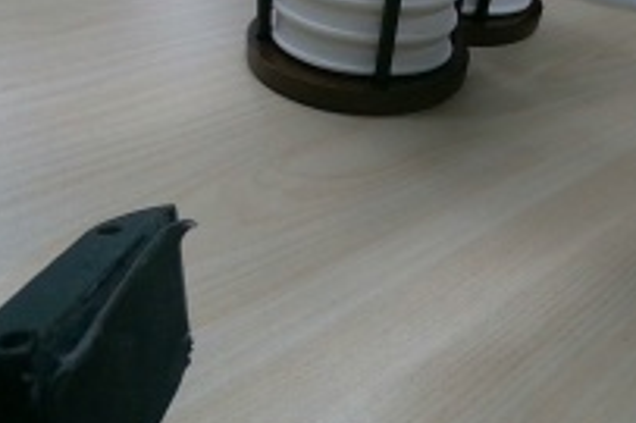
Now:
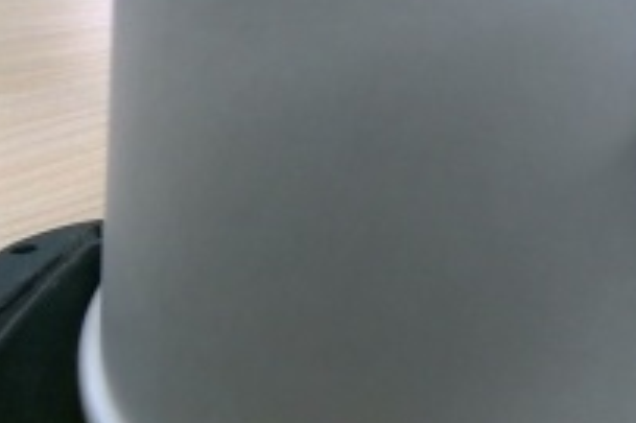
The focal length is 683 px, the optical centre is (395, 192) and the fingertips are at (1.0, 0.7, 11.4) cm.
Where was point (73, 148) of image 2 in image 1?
[171, 74]
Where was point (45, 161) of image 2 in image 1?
[145, 86]
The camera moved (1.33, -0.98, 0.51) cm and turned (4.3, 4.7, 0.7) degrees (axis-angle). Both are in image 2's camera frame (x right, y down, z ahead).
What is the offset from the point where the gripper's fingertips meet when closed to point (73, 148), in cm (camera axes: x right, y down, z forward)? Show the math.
In image 1: (171, 74)
Lens distortion: small
Without the rotation = (171, 74) rotated by (-4.3, -4.7, -0.7) degrees = (109, 127)
Disparity in x = 109 - 73 = 36 px
Pixels from centre = 109 - 395 = -286 px
Depth = (focal length · move right - pixels from centre · move ahead) / disparity = (683 · 1.33 - (-286) · 0.51) / 36 = (908.39 - (-145.86)) / 36 = 1054.25 / 36 = 29.3 cm
Right of the camera = (x - centre x) · depth / focal length = (73 - 395) · 29.3 / 683 = -13.8 cm
Down from the camera = (y - centre y) · depth / focal length = (148 - 192) · 29.3 / 683 = -1.9 cm
Offset = (right, down, depth) - fingertips = (-13.8, -1.9, 29.3) - (1.0, 0.7, 11.4) = (-14.8, -2.6, 17.9) cm
Would the fingertips close on that exact spot? no
